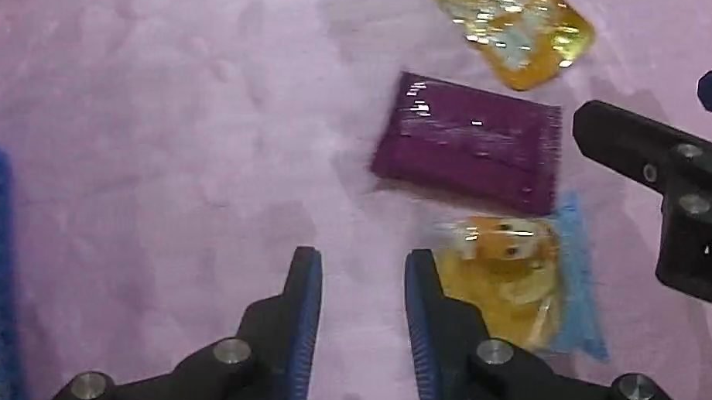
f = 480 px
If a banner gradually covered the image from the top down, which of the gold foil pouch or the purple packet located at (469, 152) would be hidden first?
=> the gold foil pouch
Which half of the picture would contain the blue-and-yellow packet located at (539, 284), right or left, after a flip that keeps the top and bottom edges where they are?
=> left
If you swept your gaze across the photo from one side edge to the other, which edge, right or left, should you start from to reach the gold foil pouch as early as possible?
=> right
